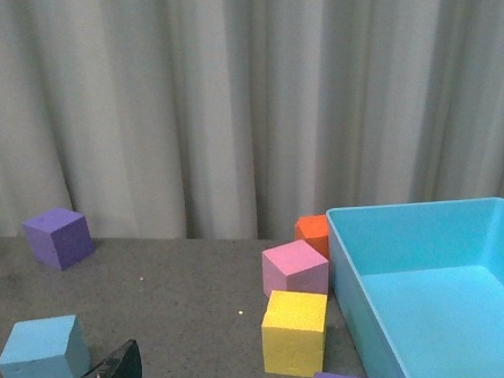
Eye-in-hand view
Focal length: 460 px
width across the yellow cube at 294,325 = 2 in.
proximity winner the blue block at 44,356 vs the turquoise bin = The blue block.
